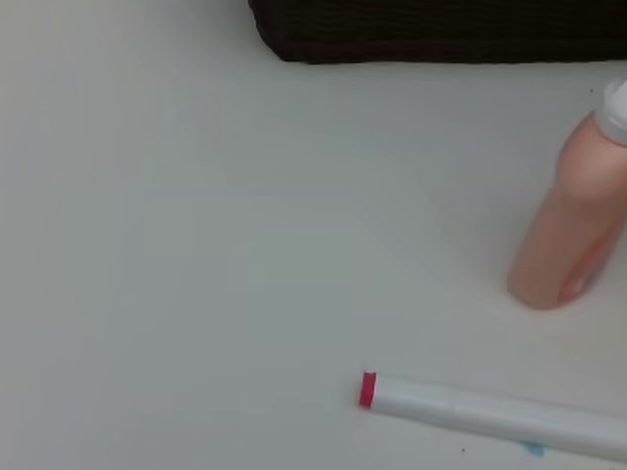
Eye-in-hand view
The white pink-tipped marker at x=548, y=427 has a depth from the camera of 42.0 centimeters.
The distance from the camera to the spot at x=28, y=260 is 46.7 centimeters.
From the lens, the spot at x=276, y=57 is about 56.9 centimeters away.
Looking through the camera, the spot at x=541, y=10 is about 54.4 centimeters away.
